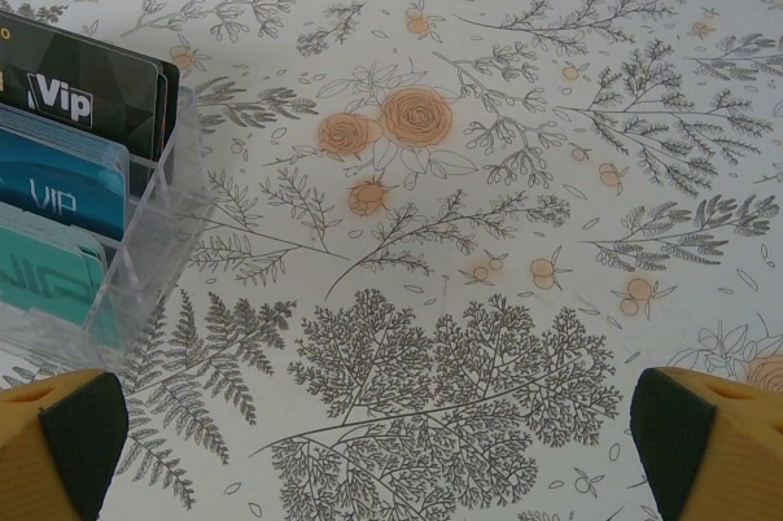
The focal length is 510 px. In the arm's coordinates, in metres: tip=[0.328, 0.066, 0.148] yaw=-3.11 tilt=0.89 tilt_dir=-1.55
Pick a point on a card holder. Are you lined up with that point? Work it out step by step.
Card holder: pixel (148, 261)
Spot straight below the gripper: (375, 424)
Error right in the picture ≈ -0.095 m
Error up in the picture ≈ 0.062 m
Picture right, in the arm's axes = (cos(yaw), sin(yaw)) = (cos(-3.11), sin(-3.11)) = (-1.000, -0.032)
Picture up, in the arm's axes = (-sin(yaw), cos(yaw)) = (0.032, -1.000)
Move = error right * picture right + error up * picture up = -0.095 * (-1.000, -0.032) + 0.062 * (0.032, -1.000) = (0.097, -0.059) m
New position = tip + move = (0.328, 0.066) + (0.097, -0.059) = (0.425, 0.007) m
Distance to move = sqrt(0.097^2 + (-0.059)^2) = 0.114 m
Lined up (within 0.02 m)? 0.114 >= 0.02, so no
